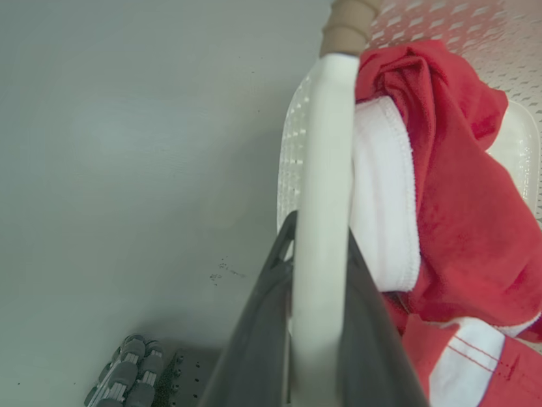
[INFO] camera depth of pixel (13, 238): 0.337 metres.
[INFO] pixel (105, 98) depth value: 0.330 metres.
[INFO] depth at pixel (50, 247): 0.340 metres.
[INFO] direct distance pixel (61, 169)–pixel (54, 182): 0.015 metres.
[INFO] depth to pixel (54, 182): 0.328 metres.
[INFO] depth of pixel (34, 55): 0.312 metres.
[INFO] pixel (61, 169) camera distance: 0.327 metres.
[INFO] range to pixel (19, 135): 0.315 metres.
